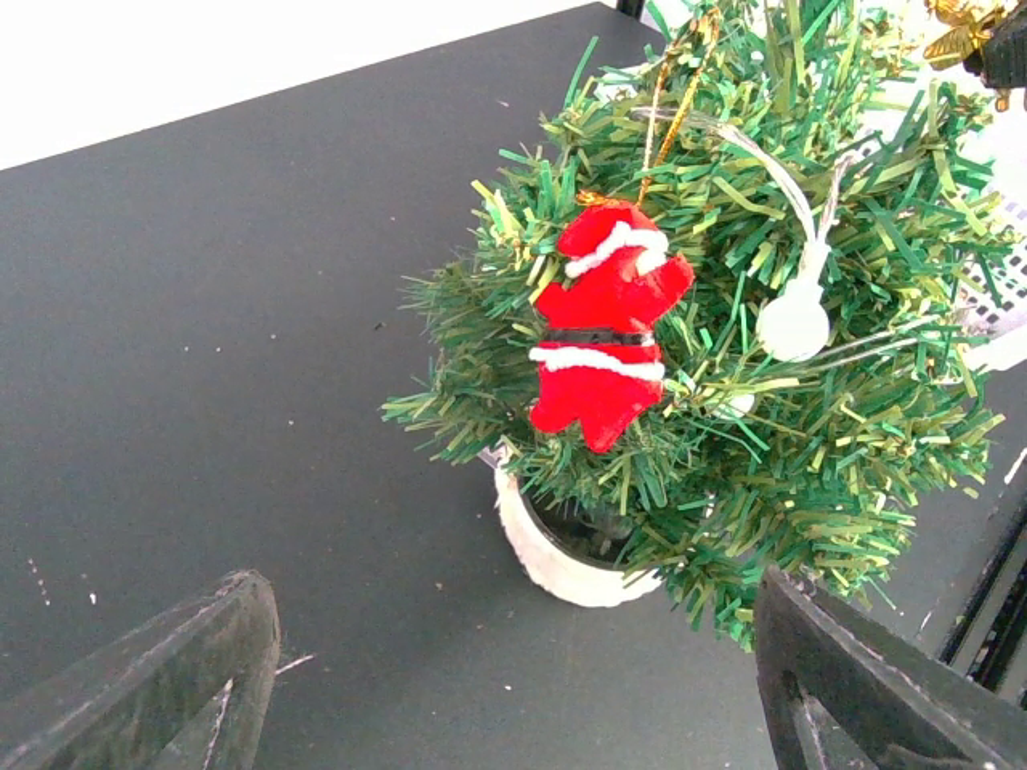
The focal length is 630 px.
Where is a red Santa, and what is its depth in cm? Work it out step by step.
Pixel: (600, 369)
Endpoints: (580, 420), (636, 208)
Size in pixels = sqrt((636 - 580)^2 + (420 - 208)^2) = 219 px
Real size ≈ 5.0 cm
Depth = focal length * real size / size in pixels = 630 * 5.0 / 219 = 14.4 cm
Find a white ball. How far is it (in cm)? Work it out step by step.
Pixel: (793, 328)
Endpoints: (769, 353), (818, 303)
Size in pixels = sqrt((818 - 769)^2 + (353 - 303)^2) = 70 px
Real size ≈ 1.5 cm
Depth = focal length * real size / size in pixels = 630 * 1.5 / 70 = 13.5 cm
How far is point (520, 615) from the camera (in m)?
0.336
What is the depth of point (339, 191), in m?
0.537
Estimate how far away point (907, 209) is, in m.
0.147
